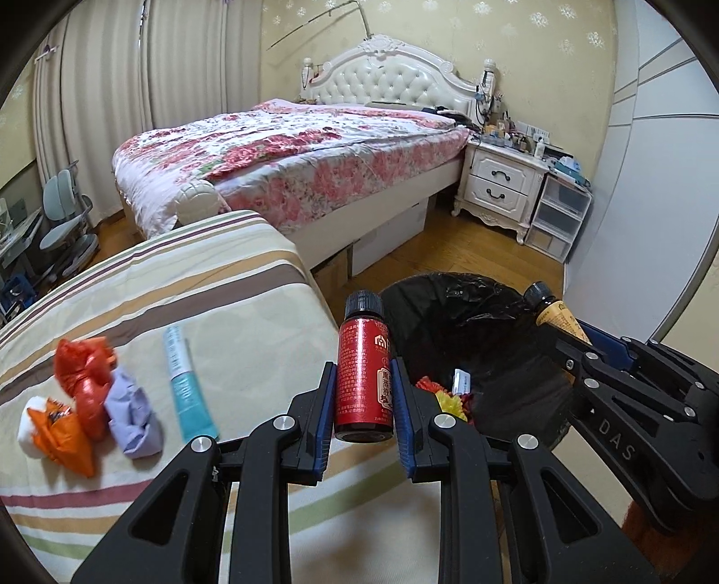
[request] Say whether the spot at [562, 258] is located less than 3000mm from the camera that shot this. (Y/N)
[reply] Y.
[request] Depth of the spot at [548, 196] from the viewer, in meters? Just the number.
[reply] 1.332
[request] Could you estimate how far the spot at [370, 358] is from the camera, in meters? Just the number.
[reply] 0.110
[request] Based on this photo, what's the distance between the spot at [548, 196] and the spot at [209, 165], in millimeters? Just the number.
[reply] 1742
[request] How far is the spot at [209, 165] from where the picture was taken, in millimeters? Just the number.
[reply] 518
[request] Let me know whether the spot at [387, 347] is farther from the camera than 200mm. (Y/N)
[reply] N.
